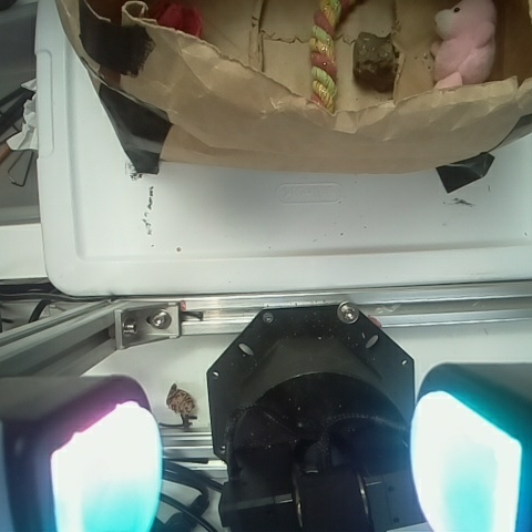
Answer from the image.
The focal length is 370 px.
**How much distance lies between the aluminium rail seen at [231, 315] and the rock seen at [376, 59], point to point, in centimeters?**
Around 22.4 cm, point to point.

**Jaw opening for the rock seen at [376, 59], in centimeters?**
Somewhere near 3.2 cm.

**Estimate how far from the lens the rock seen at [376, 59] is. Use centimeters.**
The depth is 26.1 cm.

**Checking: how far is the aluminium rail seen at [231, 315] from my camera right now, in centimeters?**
Approximately 30.0 cm.

